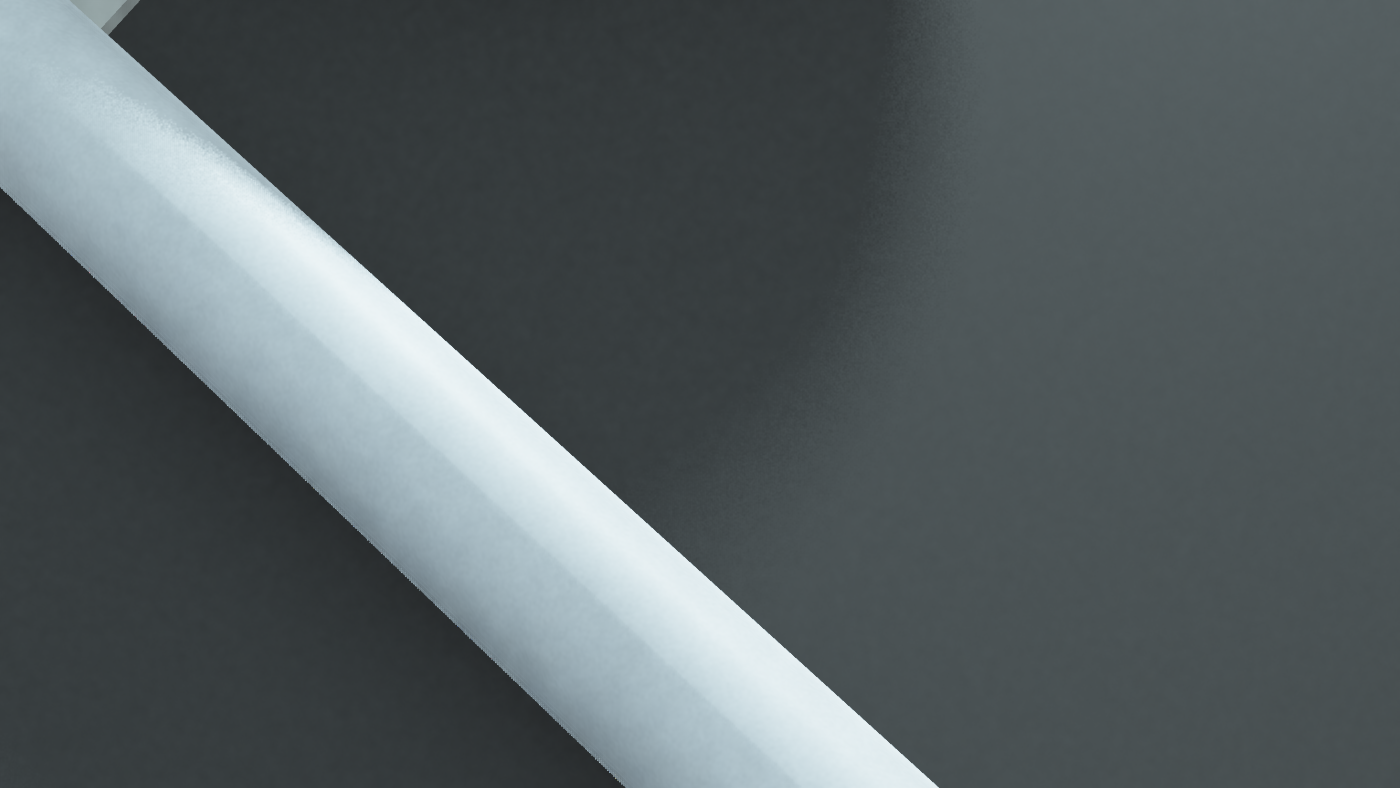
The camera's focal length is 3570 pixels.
Depth comparison of the spot at x=847, y=304 and the spot at x=735, y=762: the farther is the spot at x=847, y=304.
Looking through the camera, the spot at x=233, y=350 is about 449 mm away.
Looking through the camera, the spot at x=730, y=453 is about 466 mm away.
